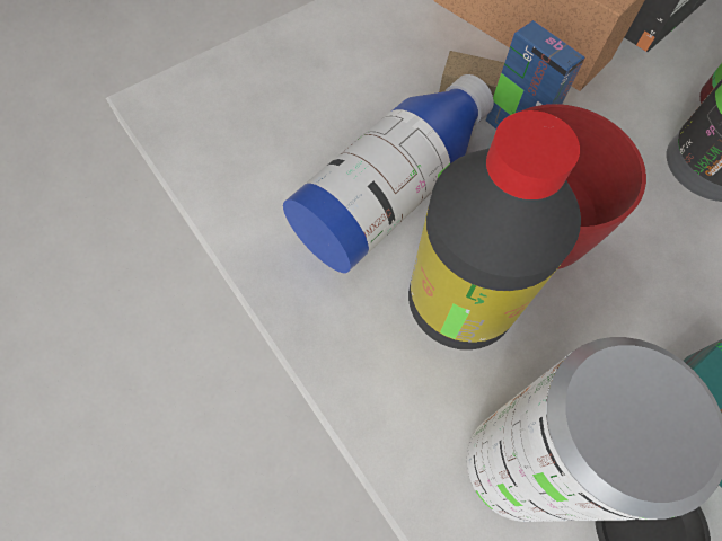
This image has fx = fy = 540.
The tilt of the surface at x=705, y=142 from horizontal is 90 deg.
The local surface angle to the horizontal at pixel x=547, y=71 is 90 deg.
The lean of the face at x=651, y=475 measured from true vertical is 90 deg.
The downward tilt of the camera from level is 65 deg.
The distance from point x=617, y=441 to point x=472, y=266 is 9 cm.
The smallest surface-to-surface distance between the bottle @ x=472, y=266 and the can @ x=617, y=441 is 4 cm.
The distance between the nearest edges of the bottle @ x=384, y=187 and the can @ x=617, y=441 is 11 cm.
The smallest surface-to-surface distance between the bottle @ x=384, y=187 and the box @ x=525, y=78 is 1 cm.
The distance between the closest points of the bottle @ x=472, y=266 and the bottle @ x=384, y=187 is 2 cm.
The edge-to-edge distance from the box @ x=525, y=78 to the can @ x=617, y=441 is 17 cm.
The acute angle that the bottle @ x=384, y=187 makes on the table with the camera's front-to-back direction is 41 deg.
